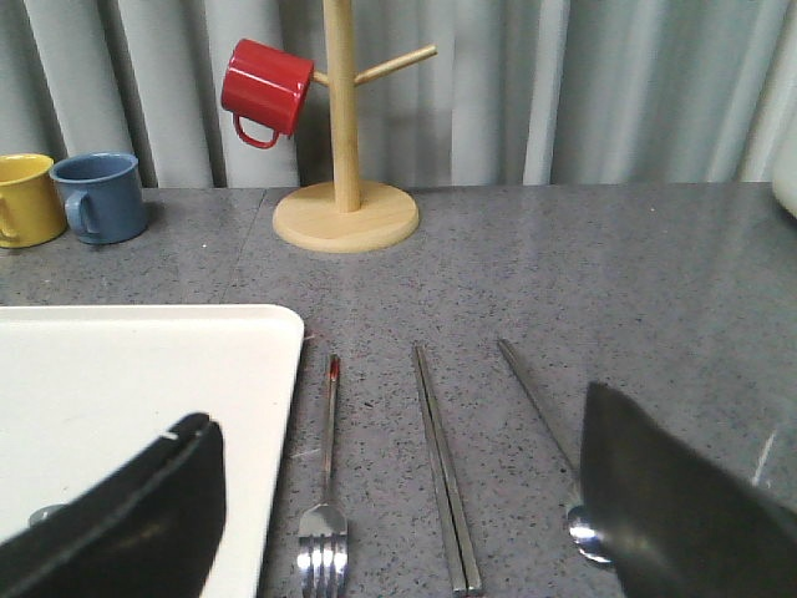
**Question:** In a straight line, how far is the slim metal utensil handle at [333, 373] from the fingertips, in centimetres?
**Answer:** ~31.1 cm.

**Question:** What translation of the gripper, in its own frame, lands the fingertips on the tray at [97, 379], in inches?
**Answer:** 8.1 in to the left, 5.4 in down and 10.7 in forward.

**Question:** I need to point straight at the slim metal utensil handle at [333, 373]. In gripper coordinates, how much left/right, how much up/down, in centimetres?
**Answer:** 4.8 cm to the left and 13.4 cm down.

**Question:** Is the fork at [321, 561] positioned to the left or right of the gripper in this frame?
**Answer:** Left.

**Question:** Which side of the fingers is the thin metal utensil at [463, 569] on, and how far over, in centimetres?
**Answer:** 3.0 cm to the right.

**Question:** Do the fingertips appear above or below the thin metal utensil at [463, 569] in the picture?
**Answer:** Above.

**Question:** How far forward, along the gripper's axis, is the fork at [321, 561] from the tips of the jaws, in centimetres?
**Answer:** ~13.8 cm.

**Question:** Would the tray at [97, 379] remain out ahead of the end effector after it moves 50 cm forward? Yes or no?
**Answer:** No.

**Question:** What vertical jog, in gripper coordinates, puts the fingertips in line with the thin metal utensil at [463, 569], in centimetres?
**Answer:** 16.5 cm down.

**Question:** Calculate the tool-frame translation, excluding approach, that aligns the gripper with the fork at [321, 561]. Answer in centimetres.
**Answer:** 4.0 cm to the left and 16.2 cm down.

